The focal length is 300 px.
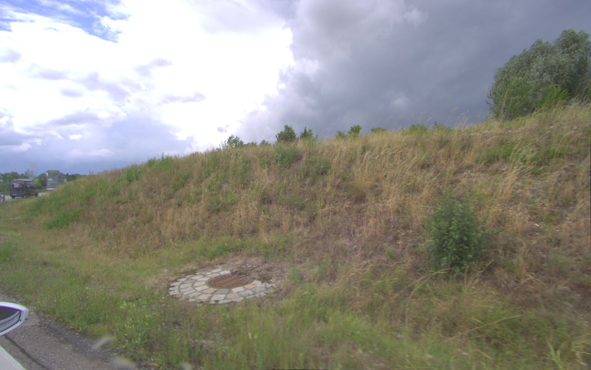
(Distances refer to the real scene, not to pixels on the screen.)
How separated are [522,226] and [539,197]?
958 mm

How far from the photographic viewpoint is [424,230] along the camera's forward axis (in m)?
5.69

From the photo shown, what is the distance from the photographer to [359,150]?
877 centimetres

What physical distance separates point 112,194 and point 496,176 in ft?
50.3

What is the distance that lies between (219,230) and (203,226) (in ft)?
2.56

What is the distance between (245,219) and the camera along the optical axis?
26.0 feet

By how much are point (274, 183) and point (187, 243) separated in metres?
2.92

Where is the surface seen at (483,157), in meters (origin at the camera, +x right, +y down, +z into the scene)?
(4.13, -0.70, 6.64)

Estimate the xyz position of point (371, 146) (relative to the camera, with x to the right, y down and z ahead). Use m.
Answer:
(2.23, -1.26, 8.95)

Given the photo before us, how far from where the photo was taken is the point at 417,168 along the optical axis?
7338 millimetres

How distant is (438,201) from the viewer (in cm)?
622

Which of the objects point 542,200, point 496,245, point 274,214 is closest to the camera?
point 496,245

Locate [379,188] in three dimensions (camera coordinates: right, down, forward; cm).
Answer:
(202, -5, 732)

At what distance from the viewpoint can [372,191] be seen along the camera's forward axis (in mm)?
7277

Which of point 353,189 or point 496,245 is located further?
point 353,189

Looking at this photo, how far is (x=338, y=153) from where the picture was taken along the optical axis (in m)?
9.22

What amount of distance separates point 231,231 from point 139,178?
10.0m

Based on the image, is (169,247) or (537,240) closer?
(537,240)

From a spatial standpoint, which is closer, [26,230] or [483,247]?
[483,247]

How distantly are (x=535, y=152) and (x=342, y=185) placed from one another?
13.6ft

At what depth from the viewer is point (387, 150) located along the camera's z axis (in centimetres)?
760

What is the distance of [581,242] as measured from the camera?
4529 mm

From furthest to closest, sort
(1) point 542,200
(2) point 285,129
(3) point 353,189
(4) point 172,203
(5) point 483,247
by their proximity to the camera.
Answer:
(2) point 285,129
(4) point 172,203
(3) point 353,189
(1) point 542,200
(5) point 483,247
